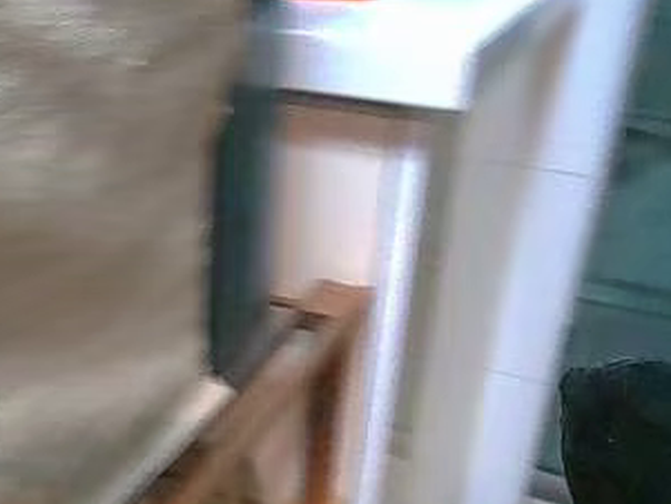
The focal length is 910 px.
distance between the surface at [440, 498] and the surface at [3, 56]: 82 cm.
which nearer the surface at [201, 141] vs the surface at [411, 197]: The surface at [201, 141].
the surface at [440, 498] camera depth: 96 cm.
depth reading for the surface at [473, 471]: 113 cm.
